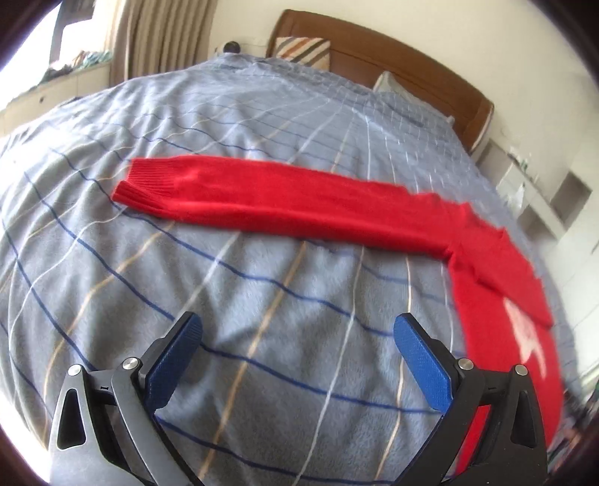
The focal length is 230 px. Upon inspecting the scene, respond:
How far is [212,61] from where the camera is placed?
0.740 metres

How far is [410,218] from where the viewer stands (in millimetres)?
246

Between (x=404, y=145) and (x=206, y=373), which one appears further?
(x=404, y=145)

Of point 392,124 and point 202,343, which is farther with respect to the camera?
point 392,124

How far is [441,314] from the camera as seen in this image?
164 mm

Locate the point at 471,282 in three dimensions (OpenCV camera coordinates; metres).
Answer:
(0.193, 0.038, 0.199)

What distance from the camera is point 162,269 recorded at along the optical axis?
4.87 inches

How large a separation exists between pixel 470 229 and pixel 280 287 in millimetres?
354

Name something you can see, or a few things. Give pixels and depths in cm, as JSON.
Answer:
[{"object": "red sweater", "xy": [487, 284], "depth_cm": 20.1}, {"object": "checked blanket", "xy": [262, 299], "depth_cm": 13.2}]

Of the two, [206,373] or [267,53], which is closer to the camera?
[206,373]

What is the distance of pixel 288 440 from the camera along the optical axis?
83 millimetres

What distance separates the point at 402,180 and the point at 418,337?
32.4 centimetres

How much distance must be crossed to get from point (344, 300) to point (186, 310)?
9.9cm

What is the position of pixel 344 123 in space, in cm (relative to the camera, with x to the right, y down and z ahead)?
(11.8, -30.3, 49.8)

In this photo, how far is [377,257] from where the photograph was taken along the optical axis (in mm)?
189

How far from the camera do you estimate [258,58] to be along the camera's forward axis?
863mm

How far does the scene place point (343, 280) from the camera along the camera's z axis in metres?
0.159

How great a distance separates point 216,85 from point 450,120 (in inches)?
63.59
